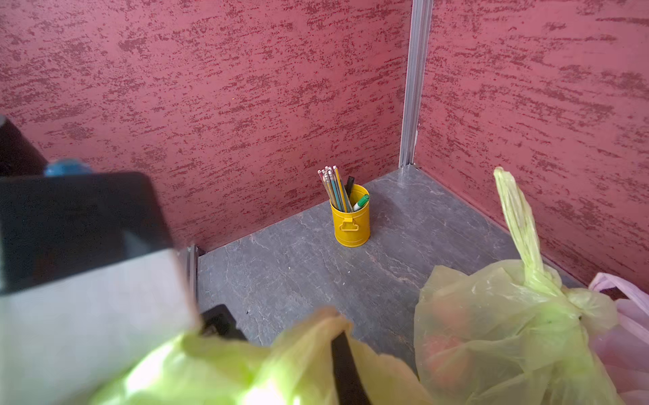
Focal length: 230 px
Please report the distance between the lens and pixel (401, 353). 39.3cm
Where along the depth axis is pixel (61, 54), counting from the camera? 36.3cm
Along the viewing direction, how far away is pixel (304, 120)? 58.7cm
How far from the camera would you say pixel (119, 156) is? 46.8cm
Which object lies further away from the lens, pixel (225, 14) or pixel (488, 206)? Pixel (488, 206)
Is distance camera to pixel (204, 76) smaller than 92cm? Yes
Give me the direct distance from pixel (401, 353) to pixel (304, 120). 51.2cm
